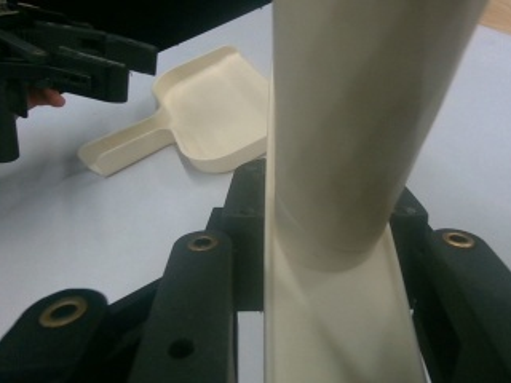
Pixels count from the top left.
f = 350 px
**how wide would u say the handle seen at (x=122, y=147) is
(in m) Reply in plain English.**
Roughly 0.031 m.

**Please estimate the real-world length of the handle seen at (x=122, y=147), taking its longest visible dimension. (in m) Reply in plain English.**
Somewhere around 0.081 m.

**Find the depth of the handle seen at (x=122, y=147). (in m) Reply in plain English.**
0.289 m, roughly.

